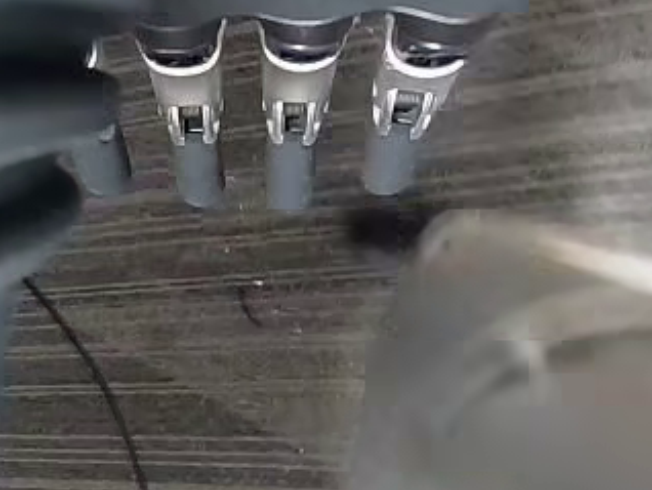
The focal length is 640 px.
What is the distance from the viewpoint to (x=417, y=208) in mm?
613

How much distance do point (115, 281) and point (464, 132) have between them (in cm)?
37.7

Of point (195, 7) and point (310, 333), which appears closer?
point (195, 7)

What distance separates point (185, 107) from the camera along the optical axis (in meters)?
0.145

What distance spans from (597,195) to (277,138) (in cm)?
47.9

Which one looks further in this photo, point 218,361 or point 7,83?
point 218,361

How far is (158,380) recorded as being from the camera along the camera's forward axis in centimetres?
66.0

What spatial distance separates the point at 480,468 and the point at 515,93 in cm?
47.8

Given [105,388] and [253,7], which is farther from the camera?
[105,388]

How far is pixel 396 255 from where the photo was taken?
61.7 centimetres

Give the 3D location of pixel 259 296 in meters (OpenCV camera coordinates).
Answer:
(-0.067, 0.052, 0.642)

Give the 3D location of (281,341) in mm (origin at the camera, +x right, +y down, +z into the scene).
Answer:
(-44, 97, 638)

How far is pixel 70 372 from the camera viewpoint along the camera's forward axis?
26.63 inches

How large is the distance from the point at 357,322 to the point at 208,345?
0.509 ft

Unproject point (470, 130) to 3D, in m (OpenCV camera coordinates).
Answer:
(0.126, -0.101, 0.606)

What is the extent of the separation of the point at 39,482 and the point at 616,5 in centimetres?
73.3

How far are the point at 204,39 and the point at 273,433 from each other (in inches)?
22.33

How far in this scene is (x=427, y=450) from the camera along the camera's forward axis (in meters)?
0.199

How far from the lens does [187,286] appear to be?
65.4cm

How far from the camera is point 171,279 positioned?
2.157 feet

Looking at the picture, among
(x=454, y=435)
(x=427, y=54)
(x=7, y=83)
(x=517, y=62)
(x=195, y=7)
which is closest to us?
(x=7, y=83)

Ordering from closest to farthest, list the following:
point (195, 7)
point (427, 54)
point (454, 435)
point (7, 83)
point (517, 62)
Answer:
point (7, 83)
point (195, 7)
point (427, 54)
point (454, 435)
point (517, 62)

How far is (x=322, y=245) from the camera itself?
0.630m
